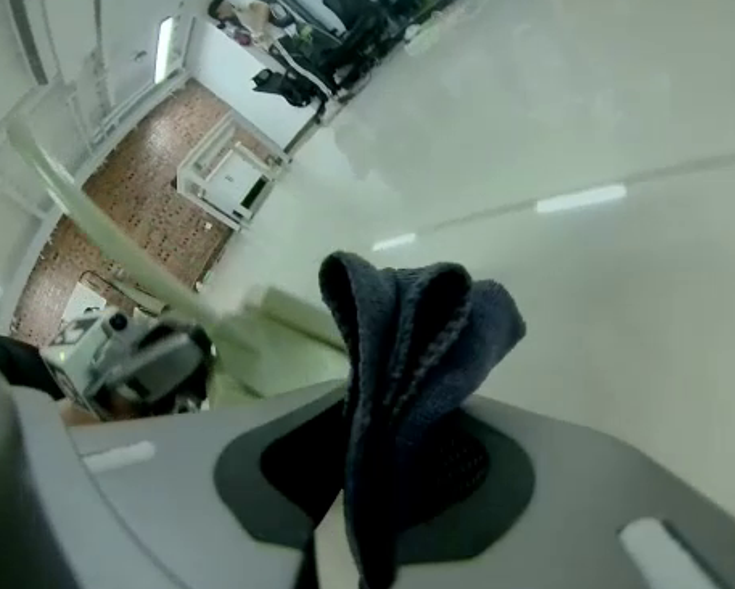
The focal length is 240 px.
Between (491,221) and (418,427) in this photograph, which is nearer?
(418,427)

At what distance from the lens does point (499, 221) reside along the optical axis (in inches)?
6.68

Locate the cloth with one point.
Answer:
(415,329)

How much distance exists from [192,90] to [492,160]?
5.577 meters

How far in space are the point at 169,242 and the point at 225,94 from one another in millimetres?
2849

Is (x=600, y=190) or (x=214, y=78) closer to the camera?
(x=600, y=190)

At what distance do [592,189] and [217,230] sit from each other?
14.242ft

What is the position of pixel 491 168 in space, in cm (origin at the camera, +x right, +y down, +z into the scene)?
(12.0, -12.1, 19.8)

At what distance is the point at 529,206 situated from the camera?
0.501 ft

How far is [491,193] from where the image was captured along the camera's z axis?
0.186 m

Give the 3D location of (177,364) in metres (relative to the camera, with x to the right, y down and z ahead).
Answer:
(-0.130, 0.051, 0.144)

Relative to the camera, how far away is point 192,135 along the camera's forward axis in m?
3.132

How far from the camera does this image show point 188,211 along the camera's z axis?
3228mm

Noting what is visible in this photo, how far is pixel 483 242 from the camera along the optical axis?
174 millimetres

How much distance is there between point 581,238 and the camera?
11.7 centimetres

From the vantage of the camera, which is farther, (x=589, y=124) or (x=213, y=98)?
(x=213, y=98)

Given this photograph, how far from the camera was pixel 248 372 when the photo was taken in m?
0.153

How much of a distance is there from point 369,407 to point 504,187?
0.201m
